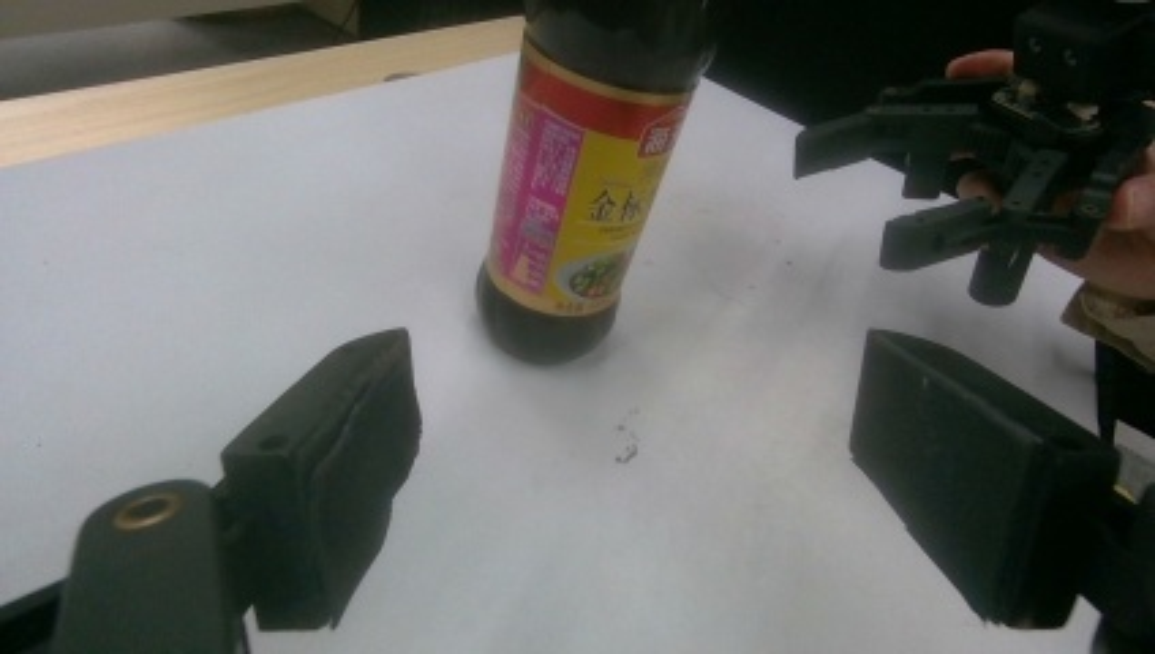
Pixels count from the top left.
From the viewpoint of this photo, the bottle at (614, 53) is 17.1 cm away.
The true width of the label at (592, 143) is 5.5 cm.
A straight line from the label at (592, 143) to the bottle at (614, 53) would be 2.9 cm long.
